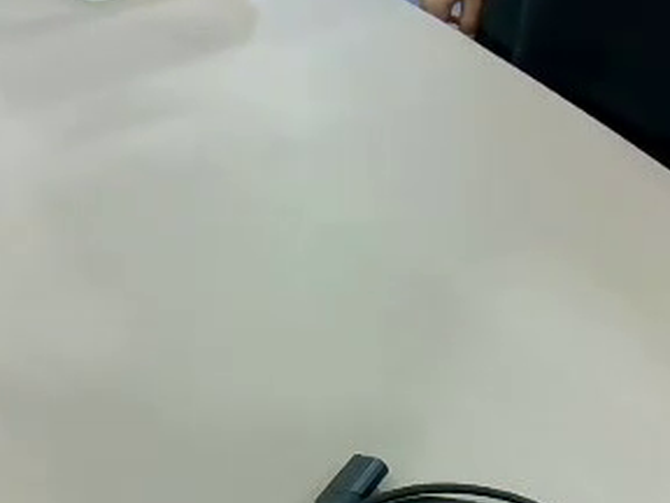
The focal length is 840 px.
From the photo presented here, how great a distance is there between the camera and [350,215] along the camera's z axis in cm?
49.0

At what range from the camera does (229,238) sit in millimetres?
472

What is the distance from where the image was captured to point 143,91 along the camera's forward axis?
0.601 m

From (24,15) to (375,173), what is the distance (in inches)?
15.93

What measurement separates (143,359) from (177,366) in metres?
0.018

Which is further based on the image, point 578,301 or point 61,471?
point 578,301

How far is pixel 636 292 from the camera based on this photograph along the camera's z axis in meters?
0.448

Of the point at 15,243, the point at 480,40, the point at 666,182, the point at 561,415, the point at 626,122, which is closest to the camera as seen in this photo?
the point at 561,415

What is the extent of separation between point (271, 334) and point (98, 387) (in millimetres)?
89

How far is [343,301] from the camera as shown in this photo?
17.06 inches

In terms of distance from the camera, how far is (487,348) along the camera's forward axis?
1.347 ft

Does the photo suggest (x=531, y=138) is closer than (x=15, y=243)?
No

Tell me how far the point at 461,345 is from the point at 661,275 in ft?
0.453

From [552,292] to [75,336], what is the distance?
252 mm

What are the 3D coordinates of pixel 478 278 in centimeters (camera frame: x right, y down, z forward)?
(7.7, 1.4, 45.1)

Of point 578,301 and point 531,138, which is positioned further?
point 531,138

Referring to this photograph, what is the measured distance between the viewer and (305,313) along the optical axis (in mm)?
426

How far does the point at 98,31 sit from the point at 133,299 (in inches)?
13.48

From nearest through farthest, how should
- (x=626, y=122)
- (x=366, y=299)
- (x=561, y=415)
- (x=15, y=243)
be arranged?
(x=561, y=415) < (x=366, y=299) < (x=15, y=243) < (x=626, y=122)

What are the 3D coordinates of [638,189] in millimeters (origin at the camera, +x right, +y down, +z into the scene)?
(197, -44, 524)

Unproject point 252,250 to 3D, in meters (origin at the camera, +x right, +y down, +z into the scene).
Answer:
(-0.045, -0.001, 0.464)

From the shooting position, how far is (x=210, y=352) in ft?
1.325

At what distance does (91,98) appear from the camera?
0.595 m
